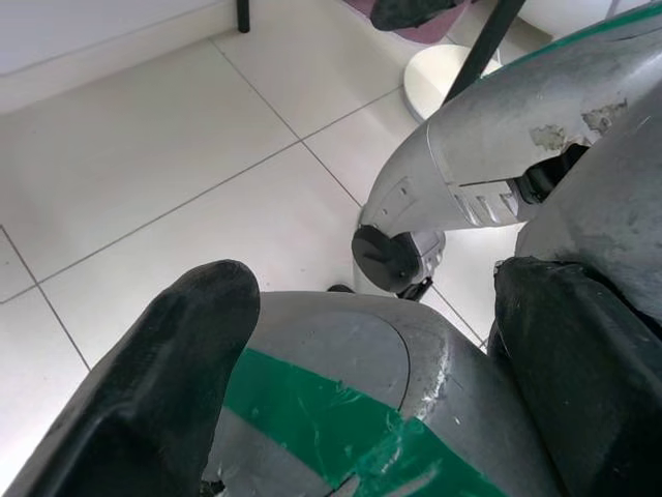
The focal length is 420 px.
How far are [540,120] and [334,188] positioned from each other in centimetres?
60.4

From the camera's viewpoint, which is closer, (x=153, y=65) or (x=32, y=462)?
(x=32, y=462)

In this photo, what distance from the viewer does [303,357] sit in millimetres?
112

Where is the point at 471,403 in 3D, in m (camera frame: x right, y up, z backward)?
(0.028, -0.032, -0.086)

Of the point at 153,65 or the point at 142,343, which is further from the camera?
the point at 153,65

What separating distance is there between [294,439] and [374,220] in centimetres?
32.6

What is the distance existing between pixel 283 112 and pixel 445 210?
62.2 cm

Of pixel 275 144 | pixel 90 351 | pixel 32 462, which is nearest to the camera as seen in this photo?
pixel 32 462

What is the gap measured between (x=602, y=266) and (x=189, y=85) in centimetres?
92.3

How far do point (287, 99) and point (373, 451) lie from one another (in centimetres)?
87.2

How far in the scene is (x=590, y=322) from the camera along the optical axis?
0.066 metres

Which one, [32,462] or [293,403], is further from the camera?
[293,403]

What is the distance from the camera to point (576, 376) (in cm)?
6.8

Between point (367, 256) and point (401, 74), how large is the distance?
2.129ft

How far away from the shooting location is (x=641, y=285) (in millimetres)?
80

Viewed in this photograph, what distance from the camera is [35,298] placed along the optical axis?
25.37 inches

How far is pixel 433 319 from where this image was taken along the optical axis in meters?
0.117

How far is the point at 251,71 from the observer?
0.889 meters

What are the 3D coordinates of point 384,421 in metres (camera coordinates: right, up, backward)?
(0.010, -0.035, -0.084)

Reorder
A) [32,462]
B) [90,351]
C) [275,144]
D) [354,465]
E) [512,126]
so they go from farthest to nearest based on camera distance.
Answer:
1. [275,144]
2. [90,351]
3. [512,126]
4. [354,465]
5. [32,462]

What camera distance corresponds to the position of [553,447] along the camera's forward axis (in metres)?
0.074

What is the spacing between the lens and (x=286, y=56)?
91.5cm

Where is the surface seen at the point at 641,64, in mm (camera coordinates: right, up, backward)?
(142, 85, -194)
